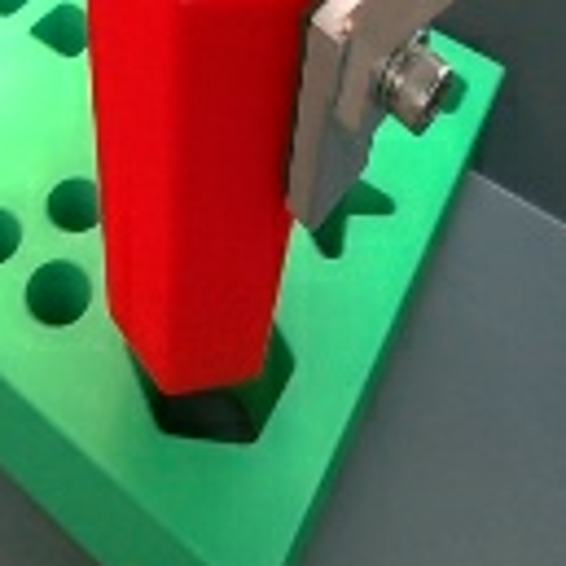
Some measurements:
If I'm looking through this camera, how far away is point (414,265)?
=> Somewhere near 9.9 inches.
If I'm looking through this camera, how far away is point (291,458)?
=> Somewhere near 8.0 inches.
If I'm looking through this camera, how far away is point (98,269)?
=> Somewhere near 8.9 inches.
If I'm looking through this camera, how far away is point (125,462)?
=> Somewhere near 7.6 inches.
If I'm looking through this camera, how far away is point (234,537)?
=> Somewhere near 7.4 inches.
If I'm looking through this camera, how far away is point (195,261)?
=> Somewhere near 5.8 inches.
